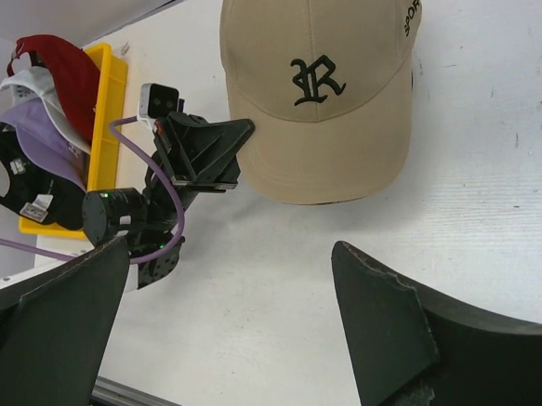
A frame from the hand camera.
In image terms, to be aligned with the gripper, the tan cap @ (317, 48) must travel to the left.
The correct sideways move for the gripper to avoid the brim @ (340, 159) is to the left.
The vertical direction in the picture that takes the brim to the tan cap @ (317, 48) is up.
